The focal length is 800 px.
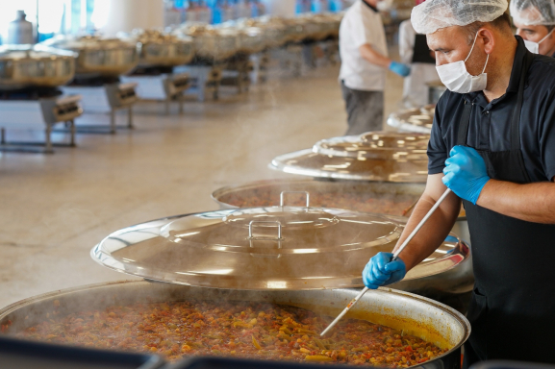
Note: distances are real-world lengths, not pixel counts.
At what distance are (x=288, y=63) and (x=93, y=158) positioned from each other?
8.46 m

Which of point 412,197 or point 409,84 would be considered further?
point 409,84

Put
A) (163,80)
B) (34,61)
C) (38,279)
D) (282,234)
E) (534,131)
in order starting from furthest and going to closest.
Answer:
1. (163,80)
2. (34,61)
3. (38,279)
4. (282,234)
5. (534,131)

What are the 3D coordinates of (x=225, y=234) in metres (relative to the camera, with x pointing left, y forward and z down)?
(0.13, 2.08, 0.13)

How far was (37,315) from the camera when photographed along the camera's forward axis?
1990mm

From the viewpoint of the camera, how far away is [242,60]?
38.5 feet

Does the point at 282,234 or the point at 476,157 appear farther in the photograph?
the point at 282,234

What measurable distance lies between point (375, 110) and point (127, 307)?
4378 mm

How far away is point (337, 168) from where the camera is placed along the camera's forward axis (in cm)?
316

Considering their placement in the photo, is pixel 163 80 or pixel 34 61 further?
pixel 163 80

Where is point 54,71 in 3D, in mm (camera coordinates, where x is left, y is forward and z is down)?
(1938, 6988, -982)

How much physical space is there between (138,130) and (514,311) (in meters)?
7.05

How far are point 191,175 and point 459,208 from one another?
4574 mm

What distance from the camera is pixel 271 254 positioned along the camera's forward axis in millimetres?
1951

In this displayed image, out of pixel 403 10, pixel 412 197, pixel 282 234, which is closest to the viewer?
pixel 282 234

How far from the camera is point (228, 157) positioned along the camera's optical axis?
7.20 metres

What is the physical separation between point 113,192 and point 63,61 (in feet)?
5.74

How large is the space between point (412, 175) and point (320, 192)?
0.47 m

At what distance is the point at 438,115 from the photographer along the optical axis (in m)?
1.99

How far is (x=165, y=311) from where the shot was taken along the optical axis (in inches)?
85.1

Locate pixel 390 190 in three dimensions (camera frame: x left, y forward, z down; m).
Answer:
(-0.44, 3.16, 0.02)

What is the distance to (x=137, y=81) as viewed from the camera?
30.6ft

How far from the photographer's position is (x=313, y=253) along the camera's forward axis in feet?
6.40
